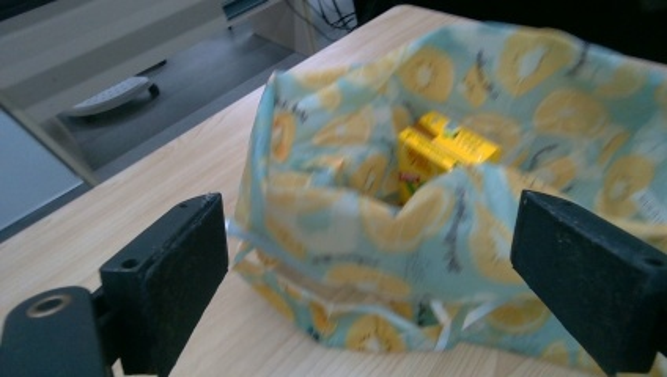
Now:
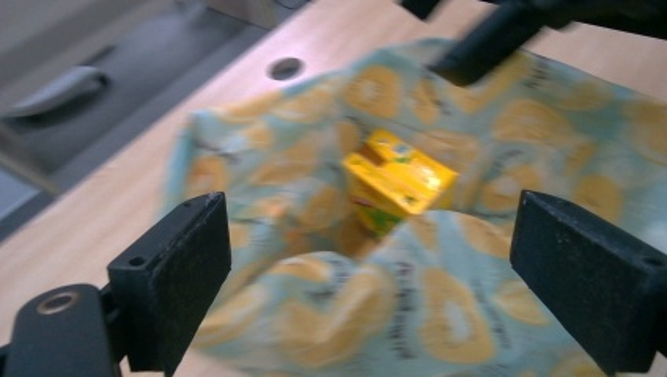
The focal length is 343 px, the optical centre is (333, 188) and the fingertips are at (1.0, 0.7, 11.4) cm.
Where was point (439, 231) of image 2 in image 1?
[486, 179]
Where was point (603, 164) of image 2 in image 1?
[637, 147]
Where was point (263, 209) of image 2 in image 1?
[325, 162]
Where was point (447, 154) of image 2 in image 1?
[491, 136]
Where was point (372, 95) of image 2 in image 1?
[426, 78]
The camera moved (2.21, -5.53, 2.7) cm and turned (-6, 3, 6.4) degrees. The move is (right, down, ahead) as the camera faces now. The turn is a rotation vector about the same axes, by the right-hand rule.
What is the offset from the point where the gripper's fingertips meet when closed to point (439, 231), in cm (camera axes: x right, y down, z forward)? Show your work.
Match in image 1: (486, 179)
Lens distortion: small
Without the rotation = (486, 179) rotated by (6, -3, -6.4) degrees = (463, 128)
Parallax in y = 128 - 231 = -103 px
Pixels from centre = 128 - 188 = -60 px
Depth = (focal length * move down - pixels from centre * move ahead) / parallax = (343 * (-5.53) - (-60) * 2.7) / (-103) = (-1896.79 - (-162)) / (-103) = -1734.79 / (-103) = 16.8 cm
Right of the camera = (x - centre x) * depth / focal length = (439 - 333) * 16.8 / 343 = 5.2 cm
Down from the camera = (y - centre y) * depth / focal length = (231 - 188) * 16.8 / 343 = 2.1 cm
Offset = (right, down, depth) - fingertips = (5.2, 2.1, 16.8) - (1.0, 0.7, 11.4) = (4.2, 1.4, 5.4) cm
Between the fingers? no
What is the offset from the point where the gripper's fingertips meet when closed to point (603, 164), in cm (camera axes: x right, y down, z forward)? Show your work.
Match in image 1: (637, 147)
Lens distortion: small
Without the rotation = (637, 147) rotated by (6, -3, -6.4) degrees = (605, 80)
Parallax in y = 80 - 164 = -84 px
Pixels from centre = 80 - 188 = -108 px
Depth = (focal length * move down - pixels from centre * move ahead) / parallax = (343 * (-5.53) - (-108) * 2.7) / (-84) = (-1896.79 - (-291.6)) / (-84) = -1605.19 / (-84) = 19.1 cm
Right of the camera: about 15.2 cm
Down from the camera: about -1.4 cm
Offset = (right, down, depth) - fingertips = (15.2, -1.4, 19.1) - (1.0, 0.7, 11.4) = (14.2, -2.1, 7.7) cm
Between the fingers? no
